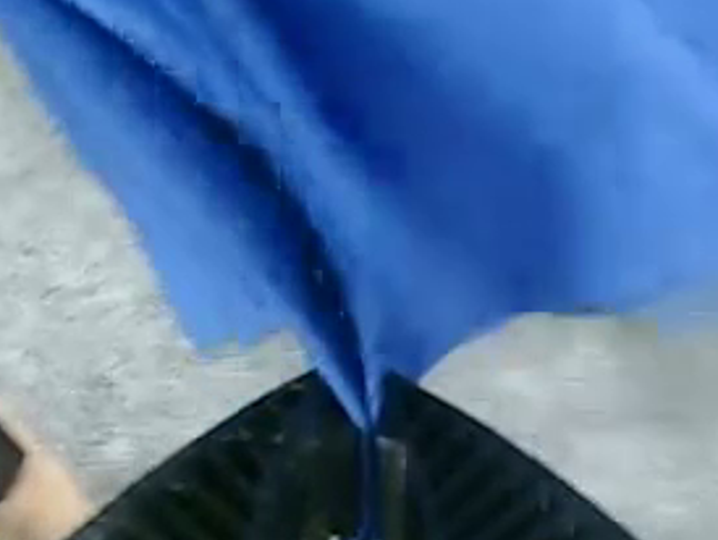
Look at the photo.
Q1. How far away from the viewer does point (14,331) sit in inches?
A1. 8.5

Q2. How far does the camera sit from point (470,467) in inches?
A2. 4.8

Q3. i need the depth for point (321,473)
(in inches)
A3. 4.9

